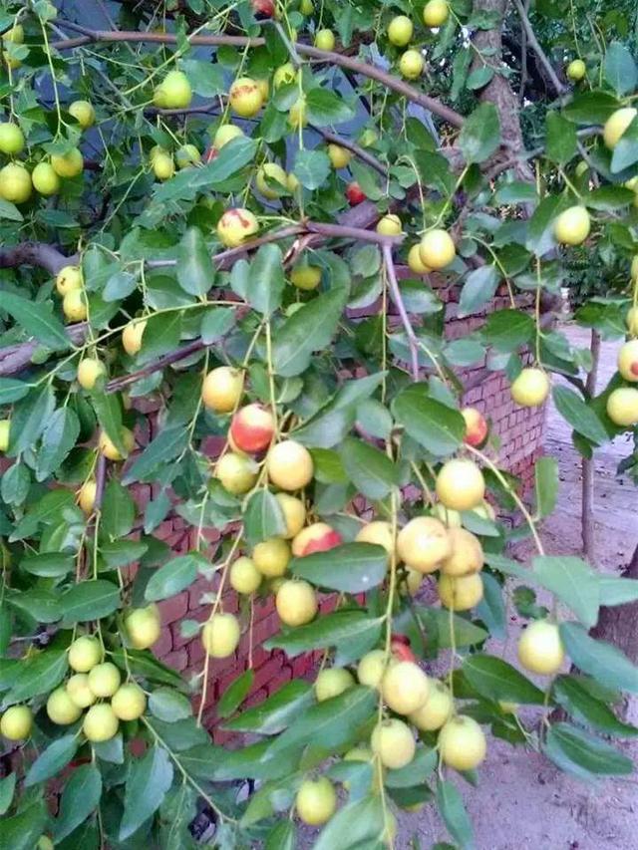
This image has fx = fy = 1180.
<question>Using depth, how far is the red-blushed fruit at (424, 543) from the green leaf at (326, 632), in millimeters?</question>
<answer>75</answer>
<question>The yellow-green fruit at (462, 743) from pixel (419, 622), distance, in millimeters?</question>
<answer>69</answer>
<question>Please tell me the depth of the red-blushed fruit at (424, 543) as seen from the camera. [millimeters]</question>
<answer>594</answer>
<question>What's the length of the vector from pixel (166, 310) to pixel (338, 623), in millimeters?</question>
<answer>249</answer>
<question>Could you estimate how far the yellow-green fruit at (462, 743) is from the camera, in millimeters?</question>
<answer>633</answer>
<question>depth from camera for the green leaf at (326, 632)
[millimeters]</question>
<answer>622</answer>
